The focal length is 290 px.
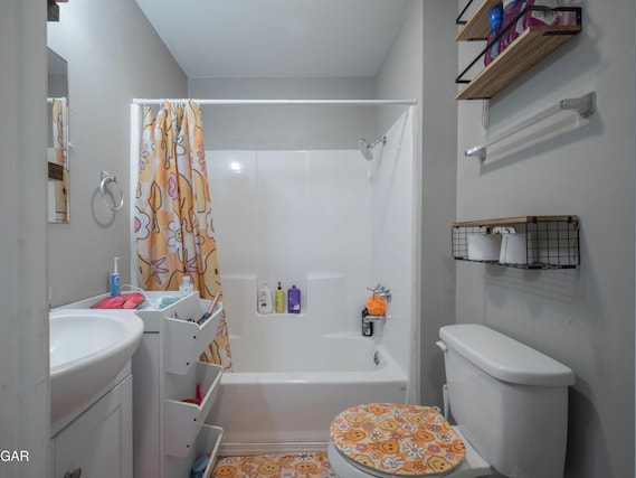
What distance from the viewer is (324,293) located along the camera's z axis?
2.27m

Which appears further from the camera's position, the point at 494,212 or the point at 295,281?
the point at 295,281

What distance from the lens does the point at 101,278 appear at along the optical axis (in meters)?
1.25

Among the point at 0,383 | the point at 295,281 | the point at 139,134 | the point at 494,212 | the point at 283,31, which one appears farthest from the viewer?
the point at 295,281

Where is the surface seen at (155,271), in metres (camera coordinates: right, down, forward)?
(-0.85, 0.17, 1.47)

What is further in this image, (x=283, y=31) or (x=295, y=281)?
(x=295, y=281)

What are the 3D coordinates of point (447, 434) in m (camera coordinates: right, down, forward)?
(0.44, 0.67, 1.03)

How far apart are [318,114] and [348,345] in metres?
1.81

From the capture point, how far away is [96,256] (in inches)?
48.3

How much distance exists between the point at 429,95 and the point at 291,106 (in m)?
1.19

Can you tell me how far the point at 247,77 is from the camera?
2.30m

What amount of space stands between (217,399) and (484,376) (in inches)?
50.6

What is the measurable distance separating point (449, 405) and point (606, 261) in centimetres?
78

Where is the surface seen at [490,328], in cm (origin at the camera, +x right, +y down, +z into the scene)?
(70, 36, 123)

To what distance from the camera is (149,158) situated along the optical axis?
149 centimetres

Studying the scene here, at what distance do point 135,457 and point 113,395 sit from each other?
40 centimetres

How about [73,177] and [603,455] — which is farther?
[73,177]

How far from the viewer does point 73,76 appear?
1.10 meters

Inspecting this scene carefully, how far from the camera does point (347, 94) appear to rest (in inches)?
93.4

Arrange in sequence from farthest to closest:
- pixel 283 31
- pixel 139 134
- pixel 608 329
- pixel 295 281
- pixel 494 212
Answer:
pixel 295 281
pixel 283 31
pixel 139 134
pixel 494 212
pixel 608 329

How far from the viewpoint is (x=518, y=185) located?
1.10m

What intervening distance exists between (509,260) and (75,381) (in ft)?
3.98

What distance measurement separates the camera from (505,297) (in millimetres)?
1167
